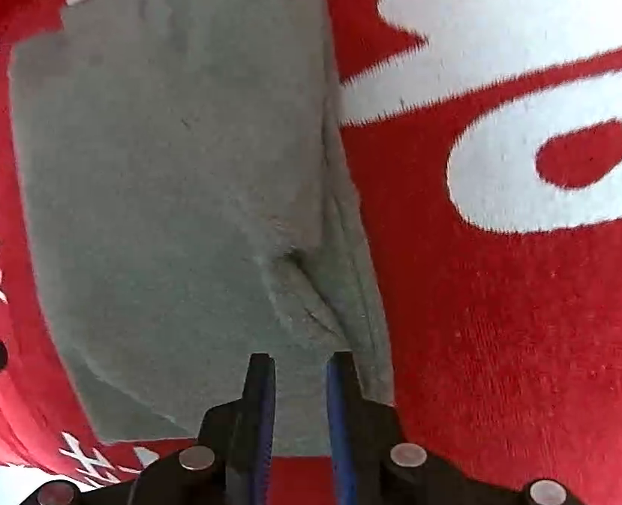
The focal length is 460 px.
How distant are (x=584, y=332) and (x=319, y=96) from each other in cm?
14.7

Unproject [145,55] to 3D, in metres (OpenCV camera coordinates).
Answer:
(-0.081, -0.097, 0.203)

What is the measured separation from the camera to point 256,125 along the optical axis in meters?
0.18

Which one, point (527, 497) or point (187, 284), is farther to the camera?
point (187, 284)

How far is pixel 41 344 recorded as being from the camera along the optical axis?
0.34 metres

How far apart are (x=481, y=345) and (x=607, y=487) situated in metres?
0.11

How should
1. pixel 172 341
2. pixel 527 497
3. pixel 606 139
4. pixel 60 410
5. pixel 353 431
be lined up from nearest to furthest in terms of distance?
1. pixel 527 497
2. pixel 353 431
3. pixel 606 139
4. pixel 172 341
5. pixel 60 410

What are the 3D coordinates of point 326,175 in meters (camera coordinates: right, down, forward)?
(0.006, -0.030, 0.177)

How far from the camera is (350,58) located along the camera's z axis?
0.21m

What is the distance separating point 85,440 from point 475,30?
411 millimetres

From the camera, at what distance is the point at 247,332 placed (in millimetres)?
192

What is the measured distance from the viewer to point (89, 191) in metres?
0.22

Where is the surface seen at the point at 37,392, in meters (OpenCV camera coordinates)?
(-0.254, 0.131, 0.364)

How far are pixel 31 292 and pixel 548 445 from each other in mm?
390

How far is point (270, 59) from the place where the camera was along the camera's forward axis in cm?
17.5

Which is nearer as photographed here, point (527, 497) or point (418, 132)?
point (527, 497)

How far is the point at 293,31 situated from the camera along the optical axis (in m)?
0.17

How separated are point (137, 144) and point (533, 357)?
0.21 m

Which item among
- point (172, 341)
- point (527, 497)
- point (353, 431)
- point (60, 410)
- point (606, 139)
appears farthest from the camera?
point (60, 410)

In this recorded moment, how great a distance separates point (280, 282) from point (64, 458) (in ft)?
1.24

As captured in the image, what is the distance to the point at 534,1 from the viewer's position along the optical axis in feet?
0.55

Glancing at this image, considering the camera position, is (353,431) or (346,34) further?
(346,34)

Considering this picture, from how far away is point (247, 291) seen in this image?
0.614 feet
